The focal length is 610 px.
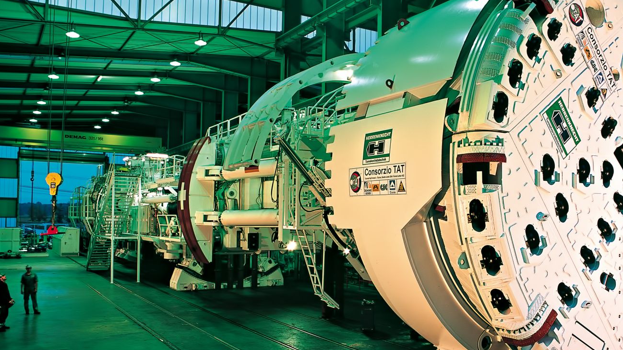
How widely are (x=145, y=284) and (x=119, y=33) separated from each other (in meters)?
10.5

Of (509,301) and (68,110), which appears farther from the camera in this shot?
(68,110)

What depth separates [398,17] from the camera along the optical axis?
20.2m

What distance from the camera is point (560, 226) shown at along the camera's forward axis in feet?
20.9

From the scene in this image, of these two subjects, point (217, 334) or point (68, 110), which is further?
point (68, 110)

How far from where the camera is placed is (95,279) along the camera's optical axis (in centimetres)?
2557

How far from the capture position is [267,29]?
27268 mm

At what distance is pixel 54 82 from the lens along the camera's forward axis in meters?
36.1

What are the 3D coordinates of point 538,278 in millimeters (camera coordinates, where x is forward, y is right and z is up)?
(6156, 2357, -1083)

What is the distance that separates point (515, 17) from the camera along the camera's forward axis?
633 cm

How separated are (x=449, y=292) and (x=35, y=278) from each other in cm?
1211

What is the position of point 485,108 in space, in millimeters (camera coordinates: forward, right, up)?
(6112, 1801, 691)

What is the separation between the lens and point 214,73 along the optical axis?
36.3 metres

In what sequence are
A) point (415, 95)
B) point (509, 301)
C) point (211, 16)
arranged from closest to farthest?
point (509, 301), point (415, 95), point (211, 16)

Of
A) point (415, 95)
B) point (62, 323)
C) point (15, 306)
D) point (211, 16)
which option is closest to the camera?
point (415, 95)

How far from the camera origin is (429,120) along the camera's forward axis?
263 inches

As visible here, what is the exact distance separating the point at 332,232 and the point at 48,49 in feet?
75.4

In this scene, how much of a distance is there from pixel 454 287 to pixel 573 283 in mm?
1338

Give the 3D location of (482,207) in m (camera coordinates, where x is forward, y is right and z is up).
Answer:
(6.21, 1.79, -0.34)

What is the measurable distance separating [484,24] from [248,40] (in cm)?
2179

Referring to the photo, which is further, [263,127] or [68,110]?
[68,110]

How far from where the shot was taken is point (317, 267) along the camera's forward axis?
1402 cm

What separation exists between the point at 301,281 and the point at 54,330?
33.3ft
